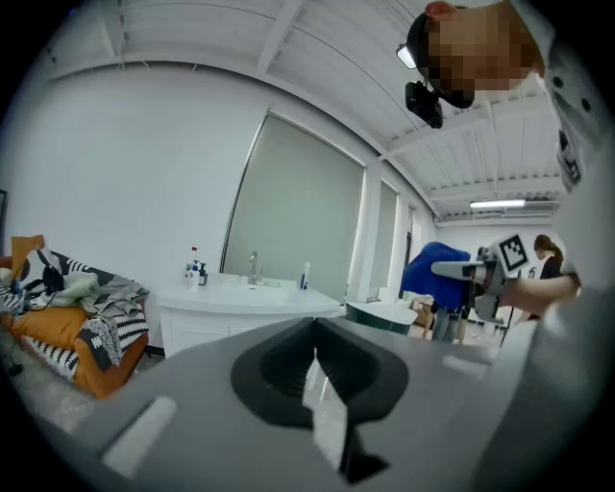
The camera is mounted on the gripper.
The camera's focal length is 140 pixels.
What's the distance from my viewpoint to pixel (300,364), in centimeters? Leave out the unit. 8.0
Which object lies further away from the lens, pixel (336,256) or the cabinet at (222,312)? pixel (336,256)
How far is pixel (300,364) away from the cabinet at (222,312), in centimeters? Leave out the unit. 67.1
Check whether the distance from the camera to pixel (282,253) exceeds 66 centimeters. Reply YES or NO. YES
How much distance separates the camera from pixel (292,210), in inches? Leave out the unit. 57.7
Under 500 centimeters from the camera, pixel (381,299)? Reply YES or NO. YES
